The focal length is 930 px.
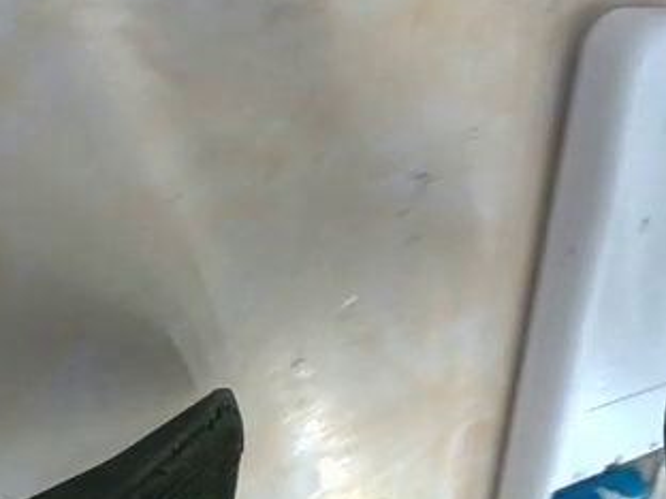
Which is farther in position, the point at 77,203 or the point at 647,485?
the point at 647,485

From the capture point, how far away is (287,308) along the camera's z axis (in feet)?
0.533

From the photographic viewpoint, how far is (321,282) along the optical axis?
0.164 m

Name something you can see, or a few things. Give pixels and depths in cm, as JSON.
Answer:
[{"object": "remote", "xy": [647, 267], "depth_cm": 18.6}]

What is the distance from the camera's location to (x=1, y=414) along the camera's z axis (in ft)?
0.462

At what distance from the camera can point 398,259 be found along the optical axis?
17.2 centimetres

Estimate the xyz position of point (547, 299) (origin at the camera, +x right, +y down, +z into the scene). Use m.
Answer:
(0.045, 0.010, 0.189)

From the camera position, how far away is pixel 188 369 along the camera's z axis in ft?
0.510

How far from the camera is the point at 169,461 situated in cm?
11.2

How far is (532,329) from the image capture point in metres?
0.194

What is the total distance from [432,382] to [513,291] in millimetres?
26

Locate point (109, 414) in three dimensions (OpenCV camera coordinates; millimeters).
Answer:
(-35, 26, 151)

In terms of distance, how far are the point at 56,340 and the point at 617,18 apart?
11.4cm

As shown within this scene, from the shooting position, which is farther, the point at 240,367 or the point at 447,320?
the point at 447,320

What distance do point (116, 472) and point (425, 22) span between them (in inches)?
3.53

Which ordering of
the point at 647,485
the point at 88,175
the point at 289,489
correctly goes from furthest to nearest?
the point at 647,485
the point at 289,489
the point at 88,175

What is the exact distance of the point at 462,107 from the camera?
16.8 cm
